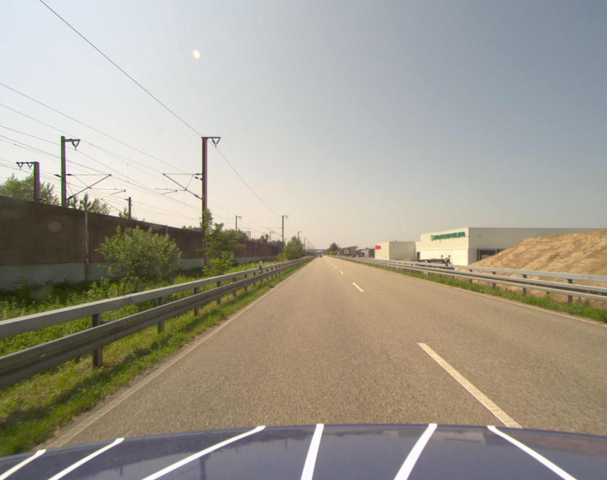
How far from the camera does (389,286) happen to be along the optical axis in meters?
16.0

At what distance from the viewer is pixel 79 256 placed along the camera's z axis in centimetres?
1446

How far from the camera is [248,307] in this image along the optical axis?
10.8 meters

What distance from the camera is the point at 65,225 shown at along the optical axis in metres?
13.7

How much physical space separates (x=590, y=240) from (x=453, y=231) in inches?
2330

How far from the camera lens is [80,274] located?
47.4 feet

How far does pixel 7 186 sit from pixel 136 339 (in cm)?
5582

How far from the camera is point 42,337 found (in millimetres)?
4049

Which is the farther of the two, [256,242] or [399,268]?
[256,242]

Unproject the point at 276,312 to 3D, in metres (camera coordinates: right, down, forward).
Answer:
(-0.75, 2.14, 9.71)

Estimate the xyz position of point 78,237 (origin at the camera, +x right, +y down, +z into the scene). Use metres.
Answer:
(-9.27, -0.08, 14.45)

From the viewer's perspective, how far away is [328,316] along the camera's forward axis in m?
8.84

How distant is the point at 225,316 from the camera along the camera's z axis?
28.4 ft

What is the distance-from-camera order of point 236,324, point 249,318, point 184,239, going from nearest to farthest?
point 236,324
point 249,318
point 184,239

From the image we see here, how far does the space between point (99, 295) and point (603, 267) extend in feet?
59.5

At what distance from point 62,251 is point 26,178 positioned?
152ft

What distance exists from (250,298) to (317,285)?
592cm

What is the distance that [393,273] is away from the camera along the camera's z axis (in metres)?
25.8

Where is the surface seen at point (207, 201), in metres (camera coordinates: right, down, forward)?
(-8.25, -3.32, 30.05)

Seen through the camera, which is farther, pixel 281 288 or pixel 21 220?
pixel 281 288

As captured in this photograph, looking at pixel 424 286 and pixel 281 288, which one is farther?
pixel 281 288

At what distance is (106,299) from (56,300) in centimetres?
138

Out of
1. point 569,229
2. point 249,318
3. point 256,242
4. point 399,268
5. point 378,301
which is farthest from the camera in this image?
point 569,229
